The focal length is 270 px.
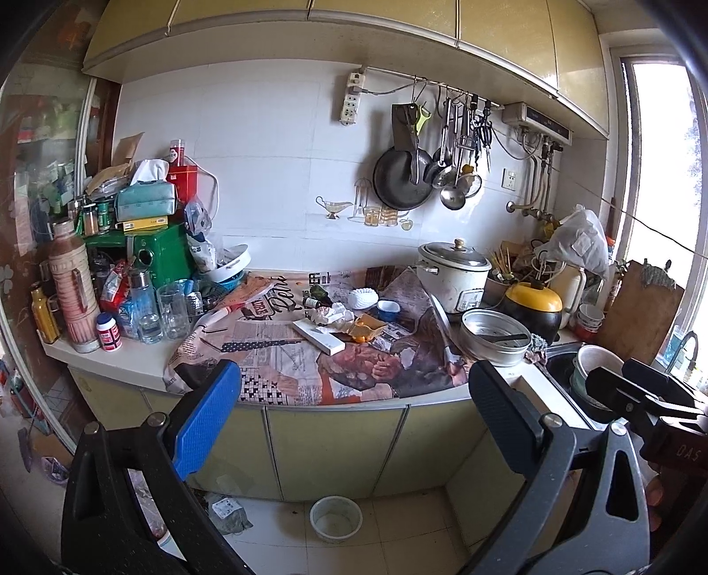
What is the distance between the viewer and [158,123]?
669 mm

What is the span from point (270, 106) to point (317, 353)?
31.22 inches

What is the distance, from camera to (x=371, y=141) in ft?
2.760

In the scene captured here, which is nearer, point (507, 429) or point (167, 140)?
point (507, 429)

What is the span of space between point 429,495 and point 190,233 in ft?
4.356

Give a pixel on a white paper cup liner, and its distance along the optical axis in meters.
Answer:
[361, 298], 0.786 meters

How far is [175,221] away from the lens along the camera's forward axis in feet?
2.310

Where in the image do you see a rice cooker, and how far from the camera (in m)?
(453, 275), 0.758 m

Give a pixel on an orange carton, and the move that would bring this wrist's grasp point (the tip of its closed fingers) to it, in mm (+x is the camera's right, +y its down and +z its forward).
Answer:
[365, 328], offset (27, 71, 535)

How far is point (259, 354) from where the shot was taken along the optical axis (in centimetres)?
59.0

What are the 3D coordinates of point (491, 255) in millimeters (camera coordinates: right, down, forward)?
(572, -125, 1036)

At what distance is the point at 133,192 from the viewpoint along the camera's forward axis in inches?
22.05

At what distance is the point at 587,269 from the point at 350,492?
3.890 ft

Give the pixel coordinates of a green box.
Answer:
(160, 254)

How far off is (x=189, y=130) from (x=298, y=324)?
78.0 centimetres

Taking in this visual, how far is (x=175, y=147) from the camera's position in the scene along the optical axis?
0.677 metres

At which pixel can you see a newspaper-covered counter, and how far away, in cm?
[282, 367], 56.3 cm

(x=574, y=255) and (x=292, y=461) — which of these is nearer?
(x=292, y=461)

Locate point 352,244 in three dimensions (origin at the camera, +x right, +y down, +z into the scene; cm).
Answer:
(-0.9, -14.9, 98.3)

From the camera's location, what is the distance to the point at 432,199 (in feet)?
3.136

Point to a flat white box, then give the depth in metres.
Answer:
(318, 337), 0.659 metres

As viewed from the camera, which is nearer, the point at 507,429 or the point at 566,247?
the point at 507,429

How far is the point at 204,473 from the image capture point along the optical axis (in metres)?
0.651
